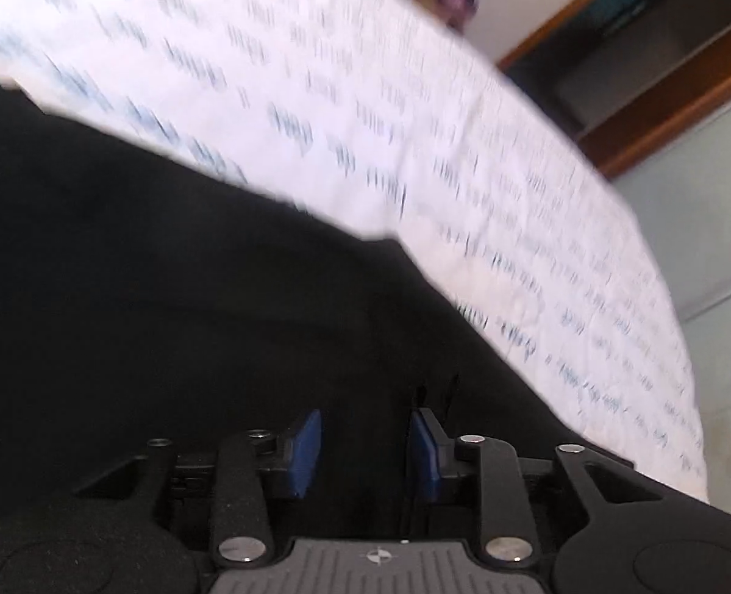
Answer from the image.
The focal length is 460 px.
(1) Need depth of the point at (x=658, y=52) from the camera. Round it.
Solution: 263cm.
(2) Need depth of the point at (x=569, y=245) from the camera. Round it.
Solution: 47cm.
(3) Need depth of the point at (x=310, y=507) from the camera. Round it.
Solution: 16cm.
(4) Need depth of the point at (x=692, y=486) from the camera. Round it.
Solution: 43cm.
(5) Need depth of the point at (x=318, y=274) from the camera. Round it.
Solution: 22cm.
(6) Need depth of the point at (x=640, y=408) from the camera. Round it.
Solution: 41cm.
